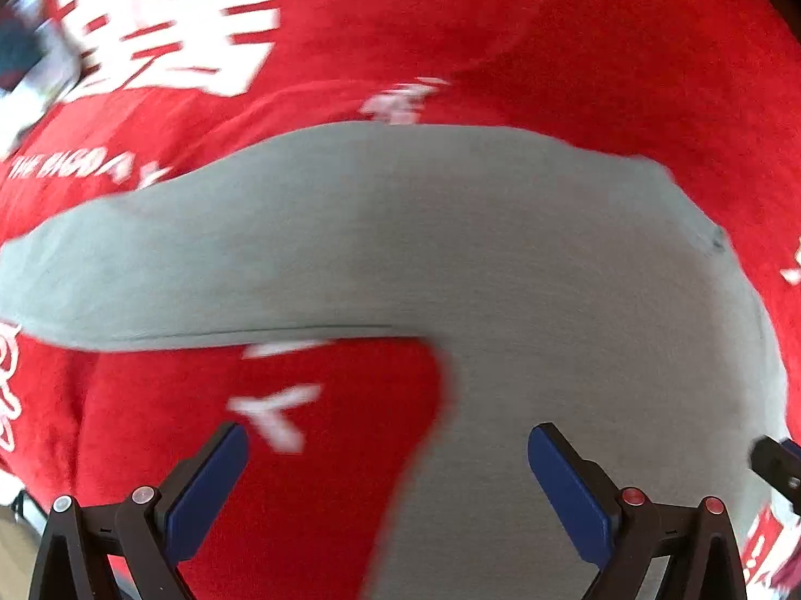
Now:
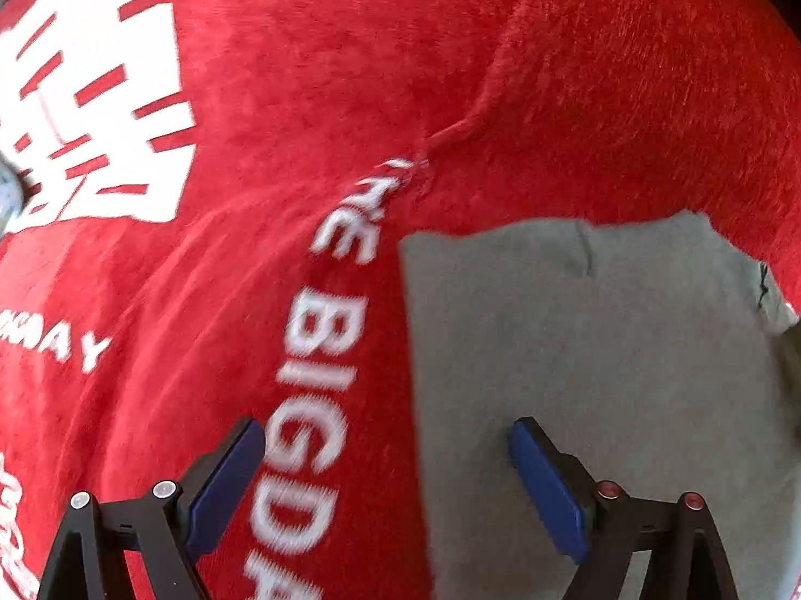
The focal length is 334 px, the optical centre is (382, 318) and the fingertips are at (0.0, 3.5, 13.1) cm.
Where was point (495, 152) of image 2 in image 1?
[500, 80]
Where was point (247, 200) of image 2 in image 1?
[310, 86]
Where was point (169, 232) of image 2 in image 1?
[235, 102]
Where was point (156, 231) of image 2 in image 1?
[222, 101]
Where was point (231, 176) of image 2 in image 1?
[300, 69]
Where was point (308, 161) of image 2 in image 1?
[365, 68]
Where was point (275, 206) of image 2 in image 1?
[335, 93]
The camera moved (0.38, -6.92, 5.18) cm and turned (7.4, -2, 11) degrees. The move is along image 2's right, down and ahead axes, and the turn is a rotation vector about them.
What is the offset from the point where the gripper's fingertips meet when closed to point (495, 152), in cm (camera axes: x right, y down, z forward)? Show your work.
Match in image 1: (500, 80)
Lens distortion: too large to triangulate
Depth by eye ≈ 14.8 cm
Right of the camera ≈ 5.8 cm
Down from the camera ≈ -8.5 cm
From the fingertips = (right, down, depth) − fingertips = (5.8, -8.5, 14.8) − (0.0, 3.5, 13.1) = (5.8, -12.0, 1.7) cm
Between the fingers? no
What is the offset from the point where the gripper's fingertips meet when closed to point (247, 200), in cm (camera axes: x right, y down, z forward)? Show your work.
Match in image 1: (310, 86)
Lens distortion: too large to triangulate
Depth by eye ≈ 18.4 cm
Right of the camera ≈ -8.3 cm
Down from the camera ≈ -7.3 cm
From the fingertips = (right, down, depth) − fingertips = (-8.3, -7.3, 18.4) − (0.0, 3.5, 13.1) = (-8.3, -10.8, 5.3) cm
Between the fingers? no
